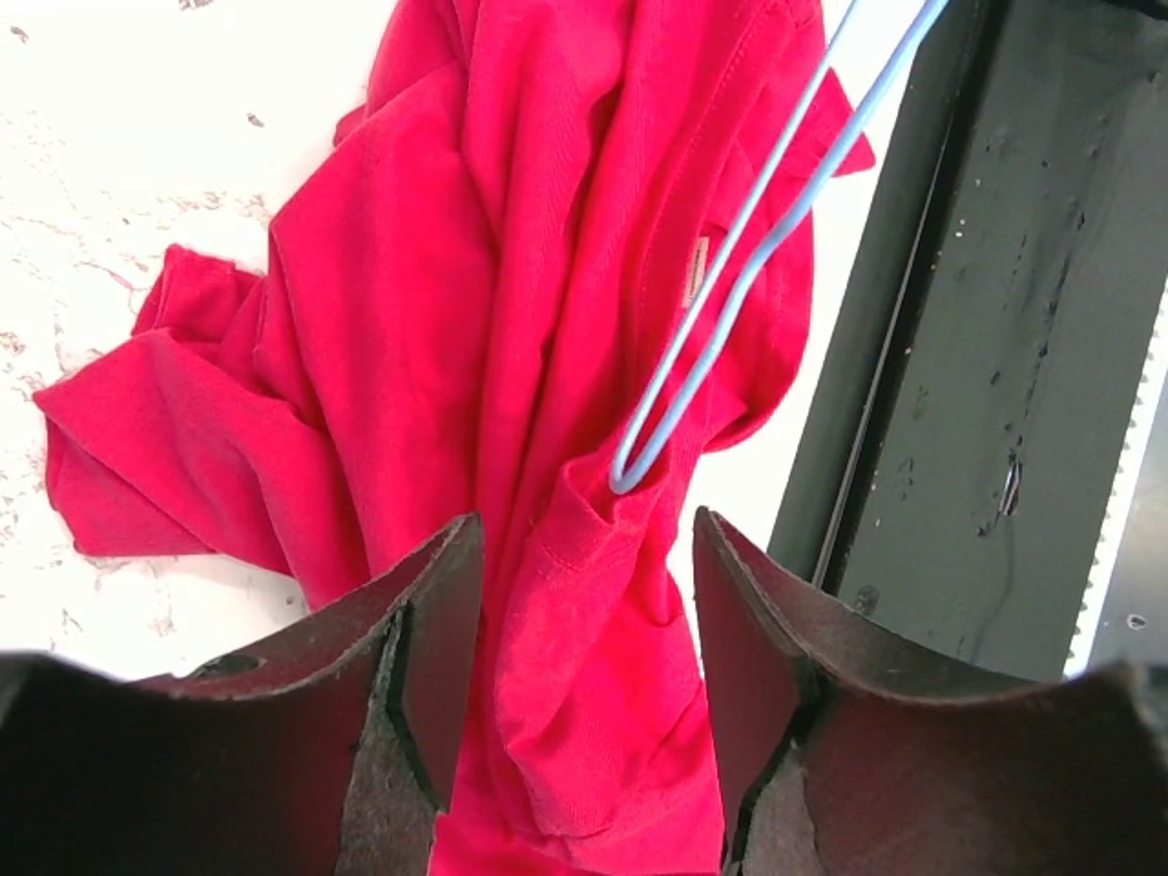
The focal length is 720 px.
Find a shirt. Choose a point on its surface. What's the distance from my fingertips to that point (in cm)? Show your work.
Where the fingertips would meet: pixel (586, 530), depth ≈ 14.9 cm
Shirt: pixel (457, 274), depth ≈ 22.4 cm
Ahead = object depth − fingertip depth = 22.4 − 14.9 = 7.5 cm
Right of the fingertips ≈ -4.1 cm
Down from the fingertips ≈ -7.0 cm
Straight-line distance = √(ahead² + right² + down²) = √(7.5² + (-4.1)² + (-7.0)²) = 11.0 cm
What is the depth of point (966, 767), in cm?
4.6
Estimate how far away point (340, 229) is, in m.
0.210
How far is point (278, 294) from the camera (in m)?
0.214
